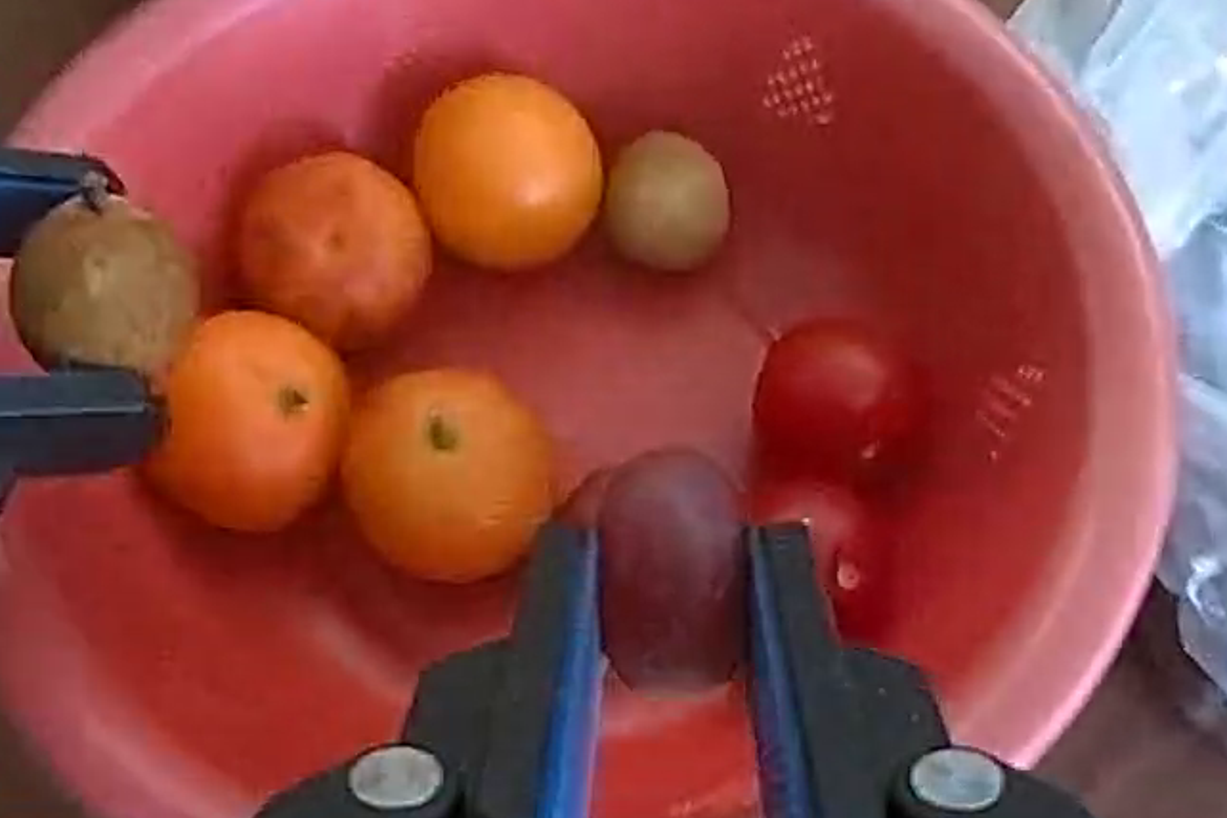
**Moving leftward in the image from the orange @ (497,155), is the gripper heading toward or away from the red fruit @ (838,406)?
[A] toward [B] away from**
[B]

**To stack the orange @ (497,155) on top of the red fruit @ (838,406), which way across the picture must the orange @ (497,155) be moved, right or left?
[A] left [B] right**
[B]

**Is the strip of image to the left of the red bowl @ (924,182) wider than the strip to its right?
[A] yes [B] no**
[A]

